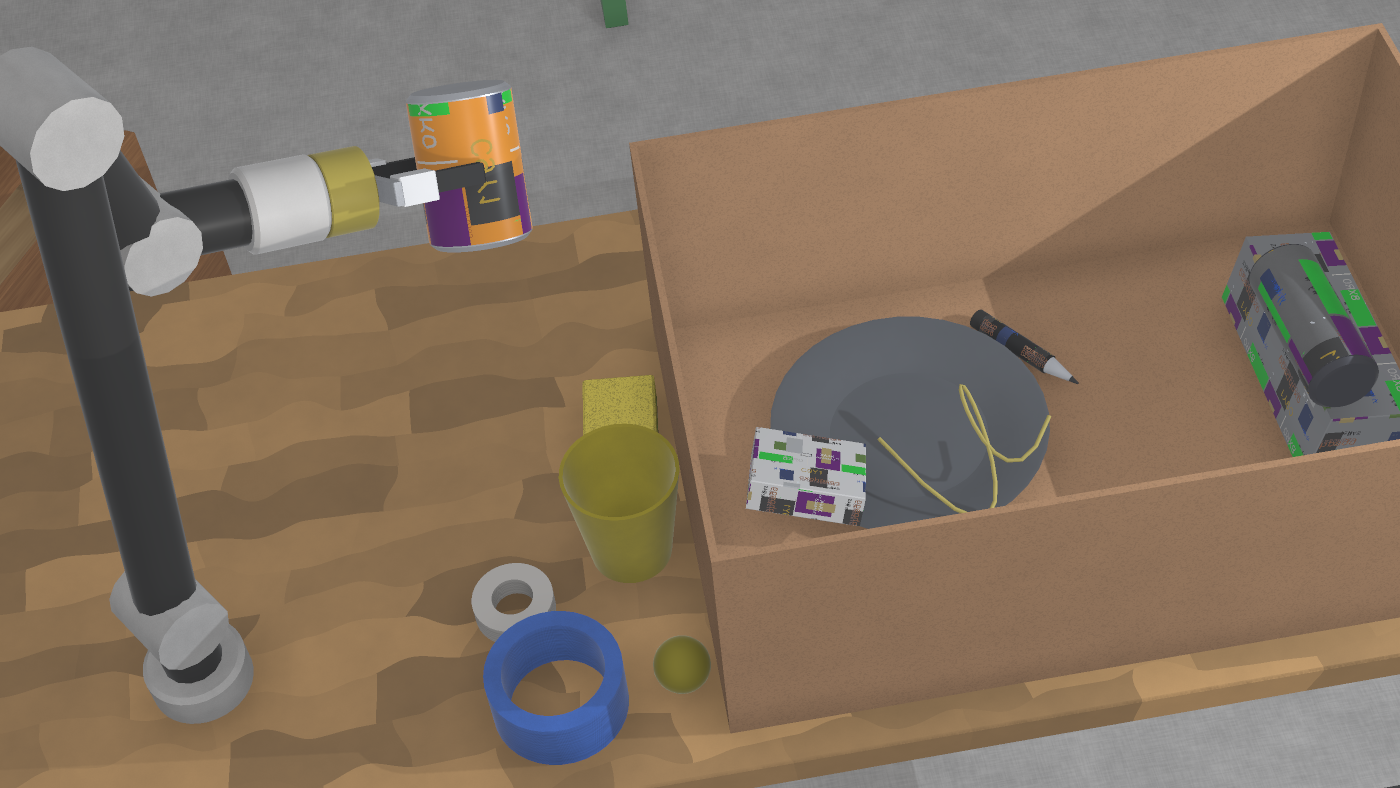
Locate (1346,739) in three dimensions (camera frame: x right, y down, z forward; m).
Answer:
(0.753, 0.403, 2.313)

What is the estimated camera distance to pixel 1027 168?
1616 millimetres

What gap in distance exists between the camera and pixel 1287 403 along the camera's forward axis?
155.8 centimetres

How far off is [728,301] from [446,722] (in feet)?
1.441

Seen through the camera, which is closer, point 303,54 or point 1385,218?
point 1385,218

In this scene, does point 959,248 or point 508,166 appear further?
point 959,248

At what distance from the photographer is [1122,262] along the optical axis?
1712mm

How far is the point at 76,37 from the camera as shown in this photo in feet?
10.781

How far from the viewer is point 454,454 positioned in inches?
64.24

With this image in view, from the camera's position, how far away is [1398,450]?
130.5 cm

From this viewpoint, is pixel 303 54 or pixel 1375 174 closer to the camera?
pixel 1375 174

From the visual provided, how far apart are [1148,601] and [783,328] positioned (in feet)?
1.412

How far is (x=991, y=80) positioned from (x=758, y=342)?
1.509m

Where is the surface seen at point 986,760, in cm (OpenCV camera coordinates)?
(33.6, 43.0, 232.8)

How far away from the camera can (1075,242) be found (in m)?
1.694

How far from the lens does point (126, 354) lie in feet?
4.045

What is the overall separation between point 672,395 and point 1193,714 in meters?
1.112
